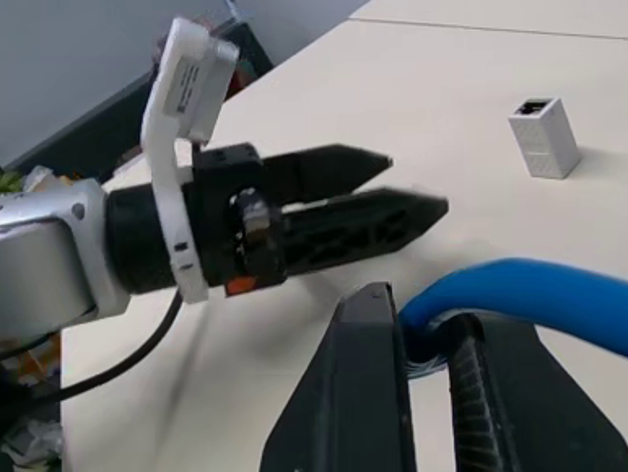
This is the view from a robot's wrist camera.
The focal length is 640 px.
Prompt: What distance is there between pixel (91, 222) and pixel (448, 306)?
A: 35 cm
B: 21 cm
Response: B

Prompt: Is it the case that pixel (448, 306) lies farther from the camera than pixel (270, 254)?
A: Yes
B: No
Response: B

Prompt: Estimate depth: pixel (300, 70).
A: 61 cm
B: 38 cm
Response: A

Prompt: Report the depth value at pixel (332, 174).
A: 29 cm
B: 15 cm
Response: A

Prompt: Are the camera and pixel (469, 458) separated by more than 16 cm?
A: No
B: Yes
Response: A

